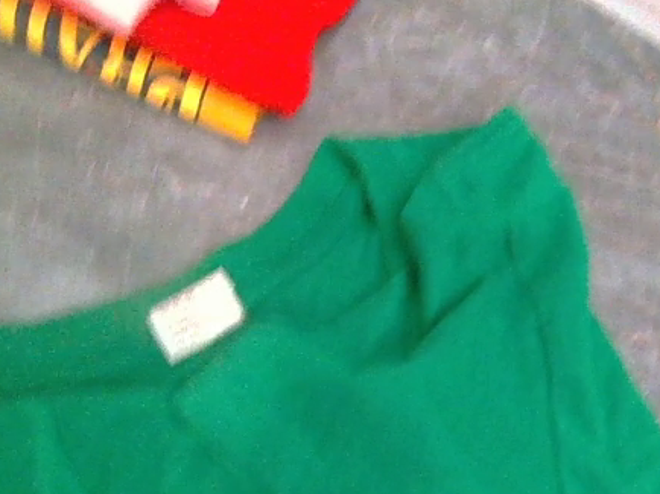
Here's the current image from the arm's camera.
**Question:** Please say whether the green t-shirt located at (418, 383) appears left or right of the white label in the photo.
**Answer:** right

**Question:** Is the white label narrow enough to fit between gripper fingers that open to 0.04 m? Reply YES or NO.
**Answer:** YES

